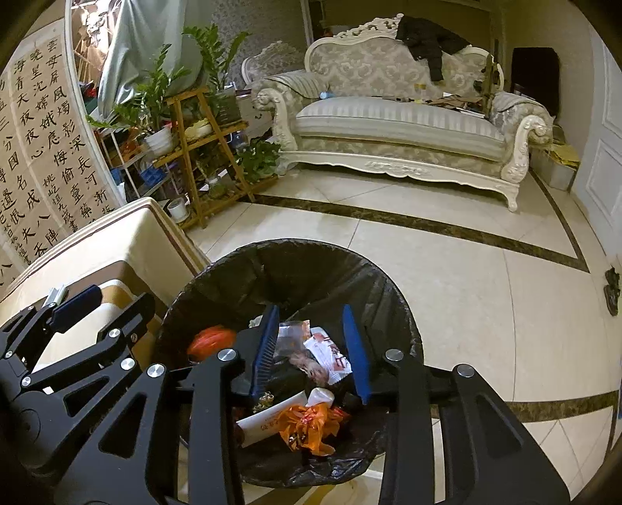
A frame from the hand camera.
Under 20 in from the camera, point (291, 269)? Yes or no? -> Yes.
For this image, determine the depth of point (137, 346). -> About 7.2 in.
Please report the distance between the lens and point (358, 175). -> About 59.3 in.
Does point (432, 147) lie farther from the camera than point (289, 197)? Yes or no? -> No.
